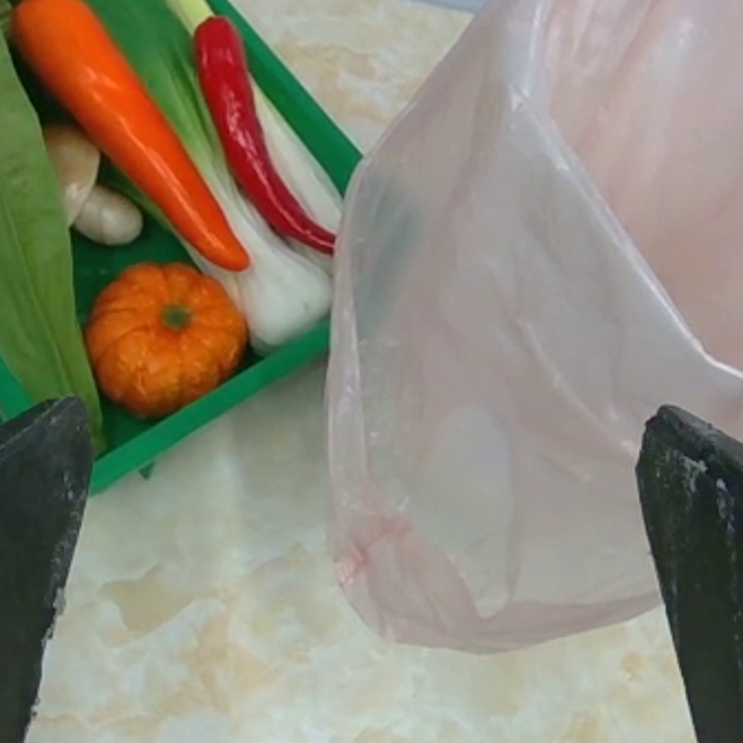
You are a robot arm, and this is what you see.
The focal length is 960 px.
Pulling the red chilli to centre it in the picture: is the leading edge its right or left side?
Right
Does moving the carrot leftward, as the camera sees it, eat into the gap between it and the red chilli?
No
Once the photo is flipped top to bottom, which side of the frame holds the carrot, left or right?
Left
